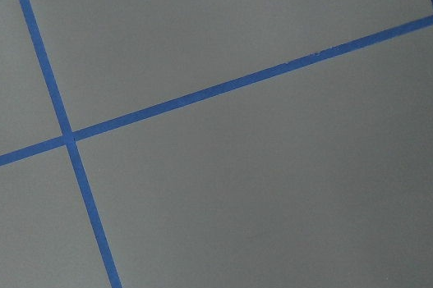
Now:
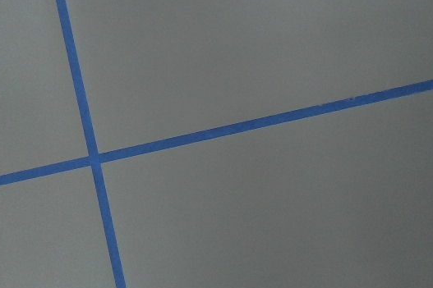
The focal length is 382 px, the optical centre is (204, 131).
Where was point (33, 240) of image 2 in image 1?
[13, 226]
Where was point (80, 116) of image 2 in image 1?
[50, 97]
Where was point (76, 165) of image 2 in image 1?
[50, 146]
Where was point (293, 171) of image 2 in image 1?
[267, 130]
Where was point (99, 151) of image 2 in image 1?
[73, 129]
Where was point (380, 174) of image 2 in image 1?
[352, 124]
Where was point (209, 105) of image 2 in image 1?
[179, 73]
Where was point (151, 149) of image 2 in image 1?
[125, 123]
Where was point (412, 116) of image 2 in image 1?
[377, 65]
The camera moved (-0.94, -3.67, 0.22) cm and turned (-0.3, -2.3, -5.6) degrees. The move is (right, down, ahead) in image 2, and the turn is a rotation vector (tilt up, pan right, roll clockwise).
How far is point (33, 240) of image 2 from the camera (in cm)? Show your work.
Same point in image 1: (13, 226)
Lens distortion: small
Without the rotation = (13, 226) rotated by (0.3, 2.3, 5.6) degrees = (24, 204)
Parallax in y = 204 - 240 = -36 px
Pixels from centre = 204 - 131 = 73 px
Depth = (focal length * move down - pixels from centre * move ahead) / parallax = (382 * (-3.67) - 73 * 0.22) / (-36) = (-1401.94 - 16.06) / (-36) = -1418 / (-36) = 39.4 cm
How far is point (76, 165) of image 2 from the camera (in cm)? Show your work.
Same point in image 1: (50, 146)
Lens distortion: small
Without the rotation = (50, 146) rotated by (0.3, 2.3, 5.6) degrees = (67, 130)
Parallax in y = 130 - 165 = -35 px
Pixels from centre = 130 - 131 = -1 px
Depth = (focal length * move down - pixels from centre * move ahead) / parallax = (382 * (-3.67) - (-1) * 0.22) / (-35) = (-1401.94 - (-0.22)) / (-35) = -1401.72 / (-35) = 40.0 cm
